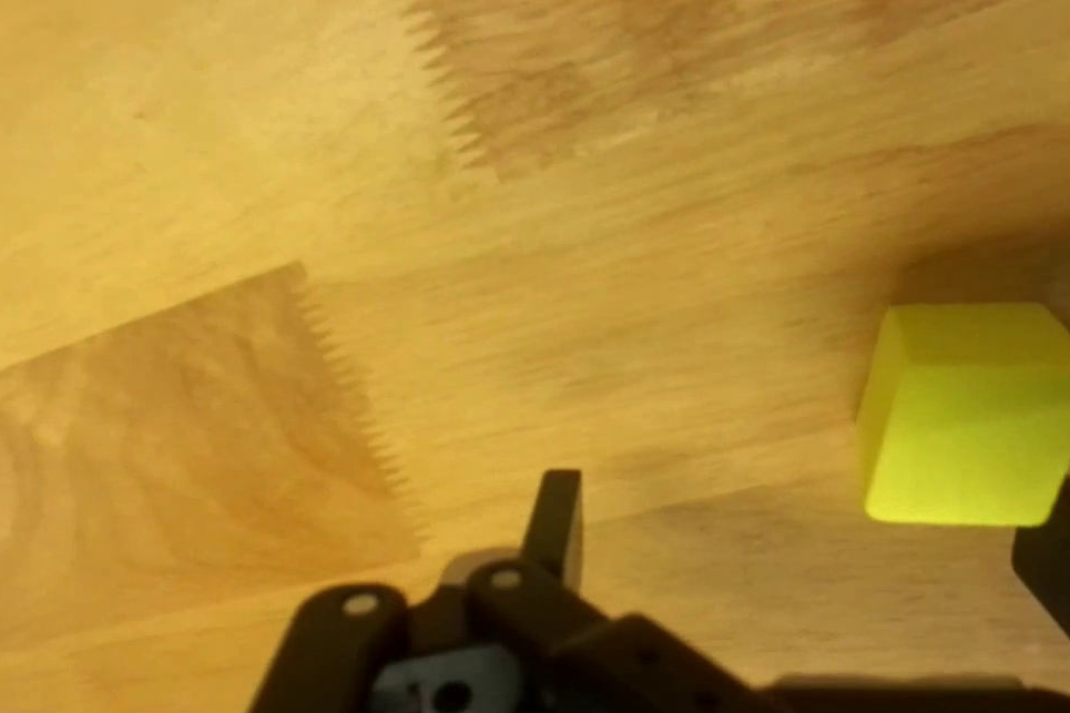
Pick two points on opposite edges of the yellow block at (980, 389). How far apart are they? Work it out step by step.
Real span ~ 4.0 cm
Edge pixels: (976, 524), (984, 304)
Span in pixels = sqrt((984 - 976)**2 + (524 - 304)**2) = 220 px
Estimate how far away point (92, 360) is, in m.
0.199
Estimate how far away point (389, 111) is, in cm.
16.0
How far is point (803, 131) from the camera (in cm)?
14.7
